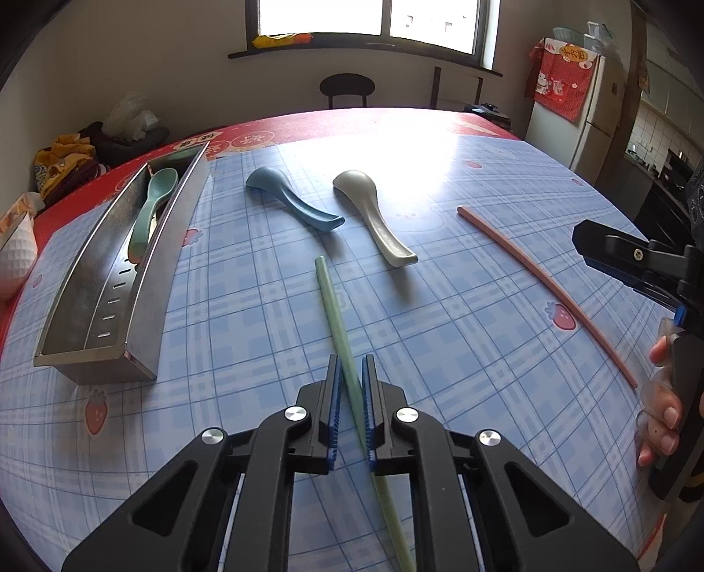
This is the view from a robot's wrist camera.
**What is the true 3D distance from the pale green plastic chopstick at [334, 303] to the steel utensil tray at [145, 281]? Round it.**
11 centimetres

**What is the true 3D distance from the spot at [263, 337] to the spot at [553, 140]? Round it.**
195 centimetres

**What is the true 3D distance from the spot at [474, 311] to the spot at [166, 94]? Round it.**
133 centimetres

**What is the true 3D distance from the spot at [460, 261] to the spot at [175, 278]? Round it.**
21 centimetres

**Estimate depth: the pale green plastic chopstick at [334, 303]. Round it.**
15 centimetres

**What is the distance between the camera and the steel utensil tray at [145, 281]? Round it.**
12 centimetres

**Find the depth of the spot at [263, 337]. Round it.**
14 centimetres

